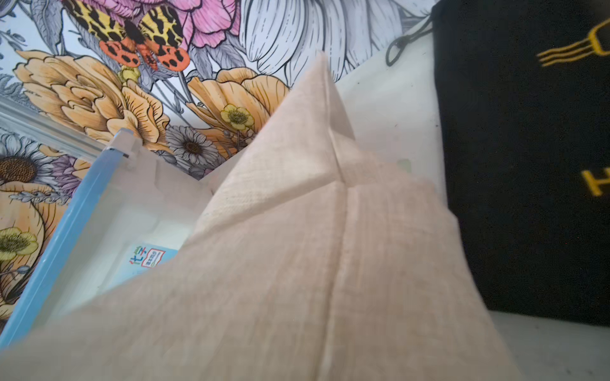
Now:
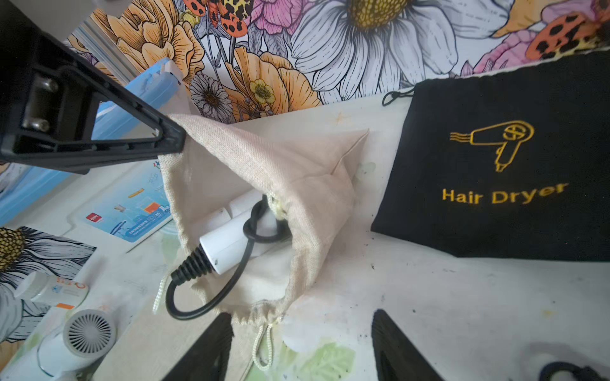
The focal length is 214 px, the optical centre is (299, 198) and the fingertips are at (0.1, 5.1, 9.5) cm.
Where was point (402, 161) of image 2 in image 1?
[458, 141]
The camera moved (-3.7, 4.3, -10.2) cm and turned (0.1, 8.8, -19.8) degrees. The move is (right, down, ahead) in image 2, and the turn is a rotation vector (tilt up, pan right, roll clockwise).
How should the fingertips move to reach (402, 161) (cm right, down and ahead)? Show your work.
Same point in image 1: (458, 141)
Lens distortion: small
With the camera's turn undone = (458, 141) rotated by (-0.1, -8.8, 19.8) degrees = (421, 193)
Shift in y = 193 − 161 = 32 px
Pixels from centre = 193 − 198 = -5 px
Depth = (focal length × move down − pixels from centre × move ahead) ÷ shift = (214 × 4.3 − (-5) × (-10.2)) ÷ 32 = (920.2 − 51) ÷ 32 = 869.2 ÷ 32 = 27.2 cm
Right of the camera ≈ 13.2 cm
Down from the camera ≈ -4.5 cm
From the fingertips = (right, down, depth) − fingertips = (13.2, -4.5, 27.2) − (0.1, 5.1, 9.5) = (13.1, -9.6, 17.7) cm
Would the fingertips close on that exact spot? no
